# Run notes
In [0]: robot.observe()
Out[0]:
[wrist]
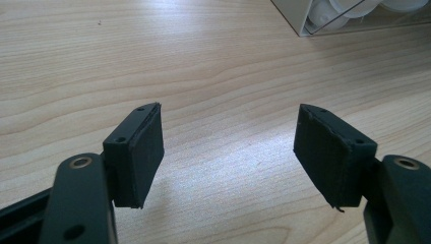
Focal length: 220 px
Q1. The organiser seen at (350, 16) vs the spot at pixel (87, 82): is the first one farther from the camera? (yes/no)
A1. Yes.

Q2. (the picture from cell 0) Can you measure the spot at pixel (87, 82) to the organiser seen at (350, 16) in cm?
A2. 23.2

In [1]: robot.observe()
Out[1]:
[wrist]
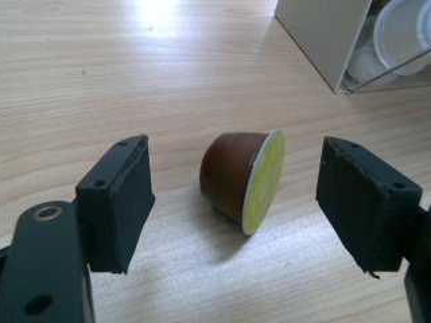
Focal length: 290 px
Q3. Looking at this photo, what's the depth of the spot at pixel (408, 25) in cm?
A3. 18.5

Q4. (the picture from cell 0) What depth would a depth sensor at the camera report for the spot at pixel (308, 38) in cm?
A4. 22.9

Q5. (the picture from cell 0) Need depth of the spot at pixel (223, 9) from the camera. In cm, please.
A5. 23.6

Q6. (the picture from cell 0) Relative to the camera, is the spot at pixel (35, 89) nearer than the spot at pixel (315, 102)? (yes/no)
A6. Yes.

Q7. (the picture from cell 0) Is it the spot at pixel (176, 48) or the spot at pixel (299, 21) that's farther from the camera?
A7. spot at pixel (299, 21)

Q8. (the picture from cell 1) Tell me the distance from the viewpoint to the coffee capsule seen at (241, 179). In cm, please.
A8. 12.5

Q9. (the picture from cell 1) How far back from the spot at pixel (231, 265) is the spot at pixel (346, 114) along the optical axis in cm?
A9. 8.3

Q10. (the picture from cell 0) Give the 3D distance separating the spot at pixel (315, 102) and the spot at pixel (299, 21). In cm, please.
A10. 9.4

